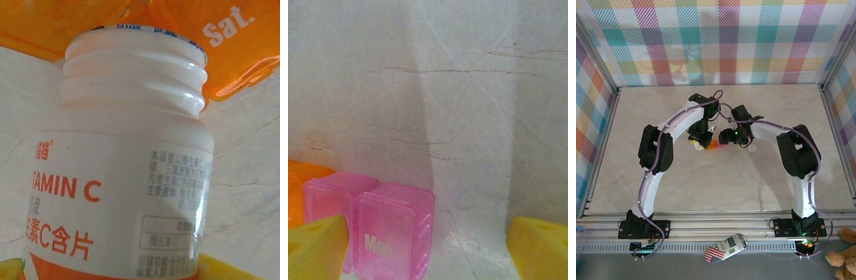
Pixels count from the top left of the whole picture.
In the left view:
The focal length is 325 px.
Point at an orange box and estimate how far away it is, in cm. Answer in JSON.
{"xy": [228, 24], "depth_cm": 8.6}
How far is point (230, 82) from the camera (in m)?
0.095
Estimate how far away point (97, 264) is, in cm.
6.7
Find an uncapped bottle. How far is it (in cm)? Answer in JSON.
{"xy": [125, 178], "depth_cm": 6.8}
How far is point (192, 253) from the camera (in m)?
0.075
